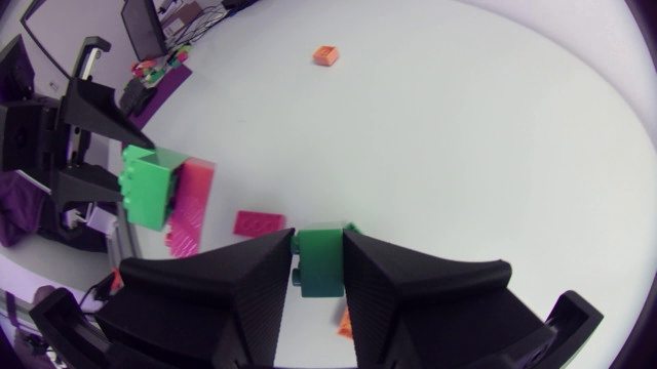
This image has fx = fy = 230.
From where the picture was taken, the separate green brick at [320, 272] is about 10.5 centimeters away.
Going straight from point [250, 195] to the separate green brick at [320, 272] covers 20.9 centimeters.
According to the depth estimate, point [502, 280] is 4.1 centimeters from the camera.
